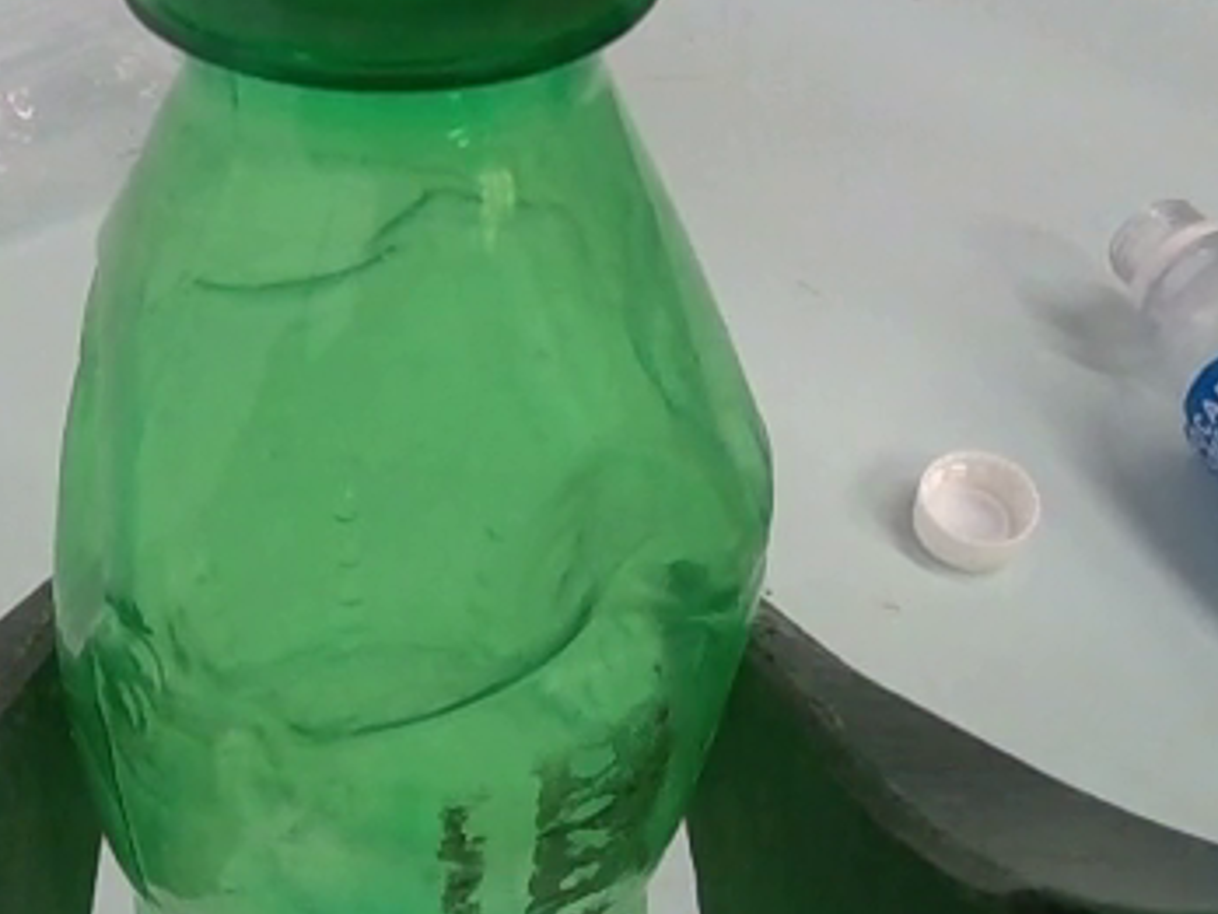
Reading the image from right to left, which do you come to first, the green bottle near (414, 478) or the white cap near (974, 495)? Answer: the white cap
Which way should the white cap near (974, 495) slide to get closer to the centre of the photo, left or right? Answer: left
